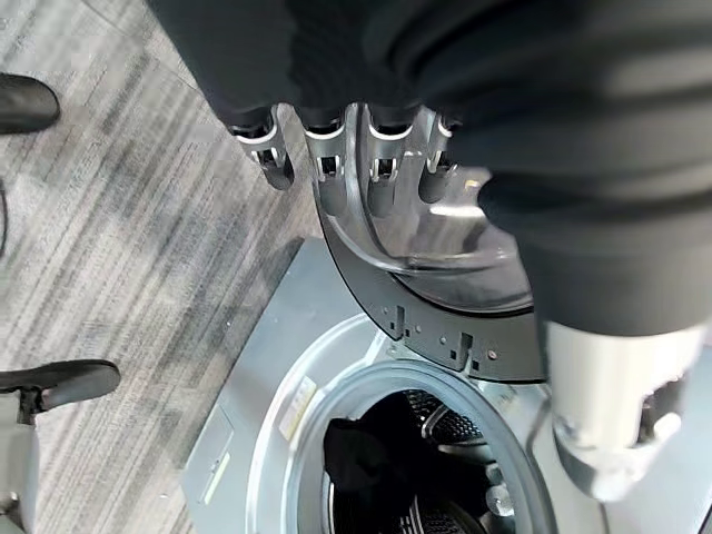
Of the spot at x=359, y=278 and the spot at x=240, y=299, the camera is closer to the spot at x=359, y=278.
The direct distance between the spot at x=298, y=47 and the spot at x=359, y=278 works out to 41.6 centimeters.
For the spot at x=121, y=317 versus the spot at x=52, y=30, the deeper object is the spot at x=121, y=317.
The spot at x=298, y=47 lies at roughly 6.3 centimeters from the camera.
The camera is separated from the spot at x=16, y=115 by 41.5 centimeters.
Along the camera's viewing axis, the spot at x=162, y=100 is 51.6 centimeters out.
